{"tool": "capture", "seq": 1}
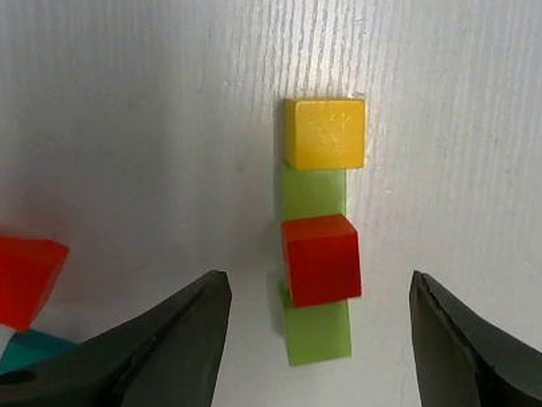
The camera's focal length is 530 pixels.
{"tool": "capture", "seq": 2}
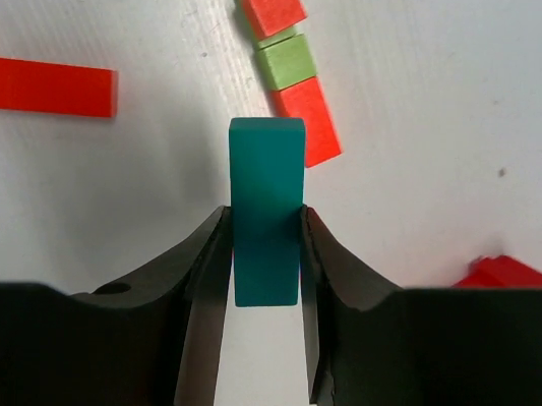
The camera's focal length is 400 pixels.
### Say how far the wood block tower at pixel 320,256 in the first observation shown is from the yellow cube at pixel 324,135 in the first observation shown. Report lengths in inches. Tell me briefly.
~1.7 inches

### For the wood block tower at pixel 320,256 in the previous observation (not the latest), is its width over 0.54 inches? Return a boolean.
true

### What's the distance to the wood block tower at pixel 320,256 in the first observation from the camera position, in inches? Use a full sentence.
The wood block tower at pixel 320,256 in the first observation sits about 7.2 inches away.

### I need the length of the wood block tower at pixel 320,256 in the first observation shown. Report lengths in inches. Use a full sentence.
I make the wood block tower at pixel 320,256 in the first observation shown about 3.9 inches.

